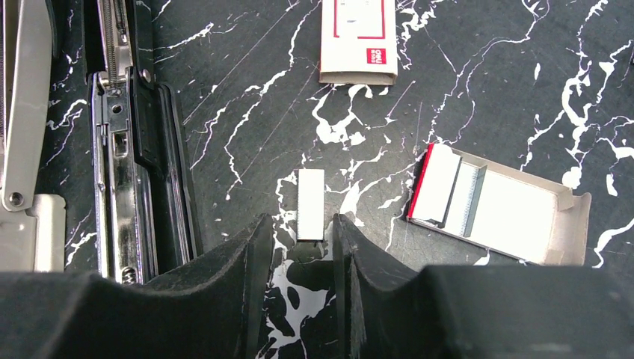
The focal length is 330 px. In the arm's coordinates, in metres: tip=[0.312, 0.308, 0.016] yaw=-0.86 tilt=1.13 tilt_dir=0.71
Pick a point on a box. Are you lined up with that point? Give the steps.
Box: at (359, 60)
Where the gripper would land if it went straight down: (300, 221)
Gap right in the picture ≈ 0.030 m
Gap up in the picture ≈ 0.079 m
Picture right, in the arm's axes = (cos(yaw), sin(yaw)) = (cos(-0.86), sin(-0.86)) = (0.652, -0.758)
Picture up, in the arm's axes = (-sin(yaw), cos(yaw)) = (0.758, 0.652)
Move = gap right × picture right + gap up × picture up = 0.030 × (0.652, -0.758) + 0.079 × (0.758, 0.652) = (0.079, 0.029) m
Goal = tip + move = (0.312, 0.308) + (0.079, 0.029) = (0.391, 0.337) m
Distance to move = √(0.079² + 0.029²) = 0.084 m
Lined up (within 0.02 m)? 0.084 ≥ 0.02, so no
